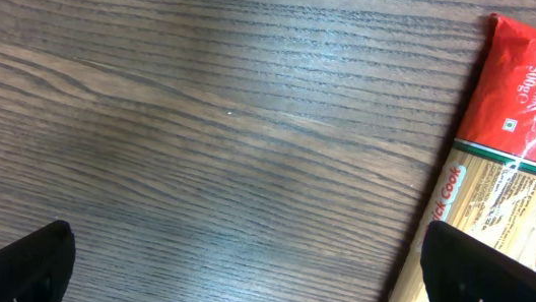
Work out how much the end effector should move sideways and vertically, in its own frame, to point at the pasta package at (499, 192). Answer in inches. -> right by 5.2, down by 1.3
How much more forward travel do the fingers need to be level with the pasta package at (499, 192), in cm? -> 6.3
